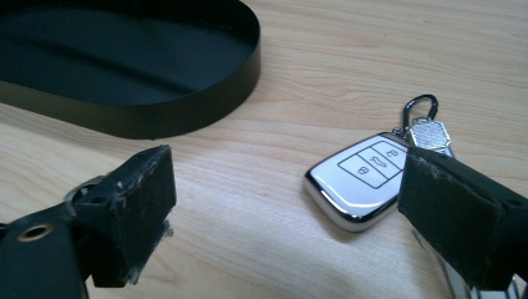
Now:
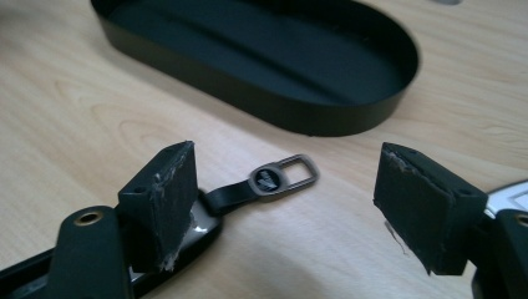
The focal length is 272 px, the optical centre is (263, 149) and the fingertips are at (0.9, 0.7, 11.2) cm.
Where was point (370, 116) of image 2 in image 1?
[215, 104]
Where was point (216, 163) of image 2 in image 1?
[42, 189]
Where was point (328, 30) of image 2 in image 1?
[193, 25]
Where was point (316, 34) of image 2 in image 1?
[181, 31]
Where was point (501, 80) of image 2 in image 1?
[363, 45]
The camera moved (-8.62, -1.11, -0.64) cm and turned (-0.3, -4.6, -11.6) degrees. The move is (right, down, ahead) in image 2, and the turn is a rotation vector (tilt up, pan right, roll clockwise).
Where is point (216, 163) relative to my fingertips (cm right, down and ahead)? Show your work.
Match in image 1: (42, 189)
Lens distortion: small
Corrected for the turn = (42, 189) rotated by (0.3, 4.6, 11.6) degrees = (73, 145)
Parallax in x = 73 − 216 = -143 px
Pixels from centre = 73 − 263 = -190 px
Depth = (focal length × move right − pixels from centre × move ahead) / parallax = (272 × (-8.62) − (-190) × (-0.64)) / (-143) = (-2344.64 − 121.6) / (-143) = -2466.24 / (-143) = 17.2 cm
Right of the camera = (x − centre x) × depth / focal length = (216 − 263) × 17.2 / 272 = -3.0 cm
Down from the camera = (y − centre y) × depth / focal length = (163 − 149) × 17.2 / 272 = 0.9 cm
Offset = (right, down, depth) − fingertips = (-3.0, 0.9, 17.2) − (0.9, 0.7, 11.2) = (-3.9, 0.2, 6.0) cm
Between the fingers? no
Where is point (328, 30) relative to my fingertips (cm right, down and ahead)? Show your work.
Match in image 1: (193, 25)
Lens distortion: small
Corrected for the turn = (193, 25) rotated by (0.3, 4.6, 11.6) degrees = (242, 16)
Parallax in x = 242 − 328 = -86 px
Pixels from centre = 242 − 263 = -21 px
Depth = (focal length × move right − pixels from centre × move ahead) / parallax = (272 × (-8.62) − (-21) × (-0.64)) / (-86) = (-2344.64 − 13.44) / (-86) = -2358.08 / (-86) = 27.4 cm
Right of the camera = (x − centre x) × depth / focal length = (328 − 263) × 27.4 / 272 = 6.5 cm
Down from the camera = (y − centre y) × depth / focal length = (30 − 149) × 27.4 / 272 = -12.0 cm
Offset = (right, down, depth) − fingertips = (6.5, -12.0, 27.4) − (0.9, 0.7, 11.2) = (5.6, -12.7, 16.2) cm
Between the fingers? no
